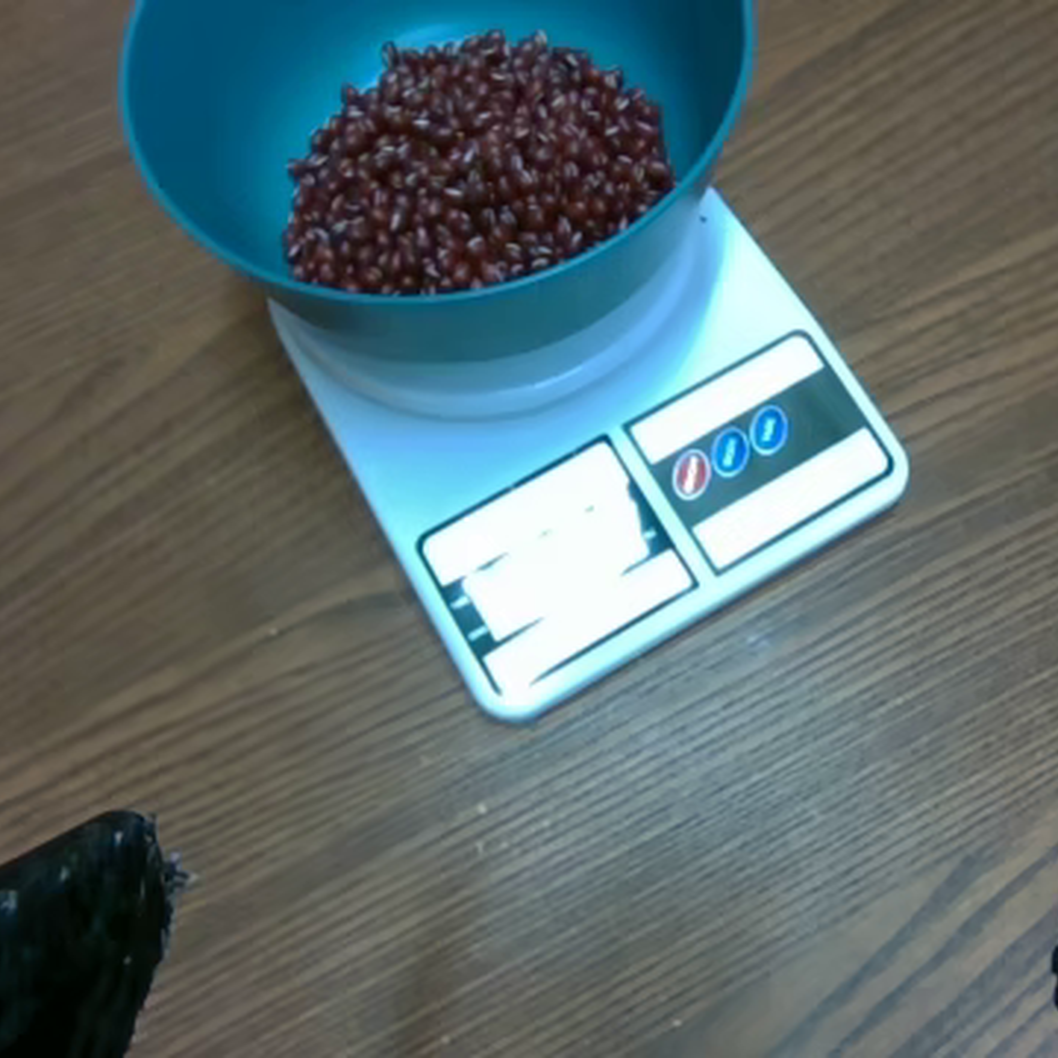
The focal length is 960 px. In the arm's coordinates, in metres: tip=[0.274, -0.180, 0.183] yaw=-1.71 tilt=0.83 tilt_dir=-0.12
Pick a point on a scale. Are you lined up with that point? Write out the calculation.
Scale: at (674, 504)
Going straight down, the gripper lands at: (643, 895)
Error right in the image ≈ 0.009 m
Error up in the image ≈ 0.112 m
Image right, in the arm's axes = (cos(yaw), sin(yaw)) = (cos(-1.71), sin(-1.71)) = (-0.139, -0.990)
Image up, in the arm's axes = (-sin(yaw), cos(yaw)) = (0.990, -0.139)
Move = error right × image right + error up × image up = 0.009 × (-0.139, -0.990) + 0.112 × (0.990, -0.139) = (0.110, -0.024) m
Goal = tip + move = (0.274, -0.180) + (0.110, -0.024) = (0.384, -0.204) m
Distance to move = √(0.110² + (-0.024)²) = 0.113 m
Lined up (within 0.02 m)? 0.113 ≥ 0.02, so no
